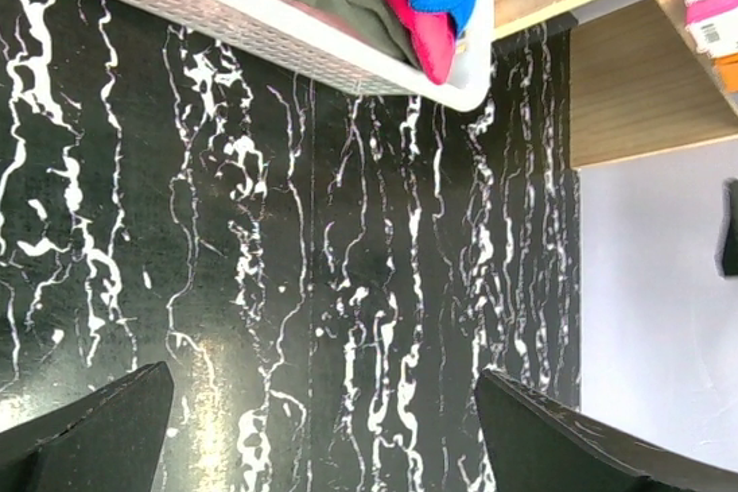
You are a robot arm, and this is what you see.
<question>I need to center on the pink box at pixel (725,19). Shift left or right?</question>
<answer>right</answer>
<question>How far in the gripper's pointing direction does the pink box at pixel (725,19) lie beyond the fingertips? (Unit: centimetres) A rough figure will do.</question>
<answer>29</answer>
